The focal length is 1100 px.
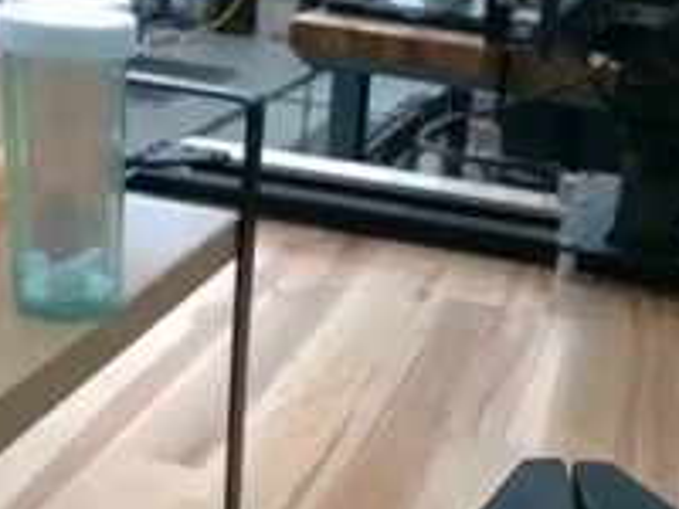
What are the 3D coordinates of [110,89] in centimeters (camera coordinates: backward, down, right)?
(-22.9, -3.2, -4.4)

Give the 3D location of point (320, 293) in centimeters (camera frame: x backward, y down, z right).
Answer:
(-66.2, 2.4, -0.9)

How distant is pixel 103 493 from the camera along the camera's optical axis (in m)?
0.44

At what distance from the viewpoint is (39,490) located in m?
0.44

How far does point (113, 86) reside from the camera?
22.9 centimetres

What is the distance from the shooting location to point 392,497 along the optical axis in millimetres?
453

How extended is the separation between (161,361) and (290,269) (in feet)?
0.51

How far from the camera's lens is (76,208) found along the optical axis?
235 mm

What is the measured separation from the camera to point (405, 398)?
1.772 feet

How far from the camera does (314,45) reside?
1.80 m

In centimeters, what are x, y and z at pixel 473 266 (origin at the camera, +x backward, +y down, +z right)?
(-73.0, 0.9, 9.1)

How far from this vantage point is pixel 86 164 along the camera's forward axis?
23.2 centimetres

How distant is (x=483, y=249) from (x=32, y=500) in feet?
1.30

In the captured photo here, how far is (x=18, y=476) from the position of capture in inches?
17.86
